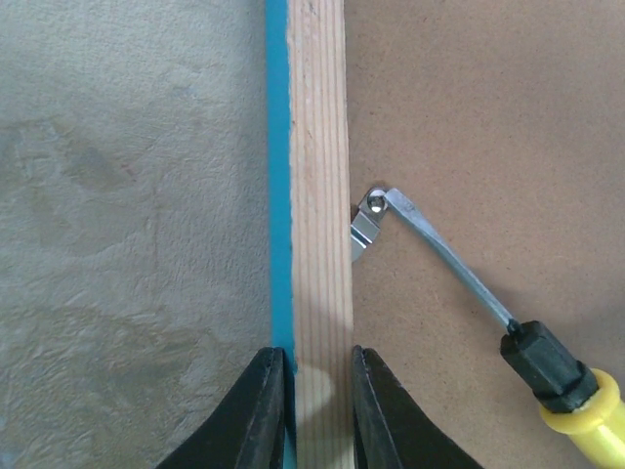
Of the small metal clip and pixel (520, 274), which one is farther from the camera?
pixel (520, 274)
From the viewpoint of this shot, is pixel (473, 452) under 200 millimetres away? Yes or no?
yes
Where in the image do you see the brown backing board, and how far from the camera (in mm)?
(488, 117), 118 millimetres
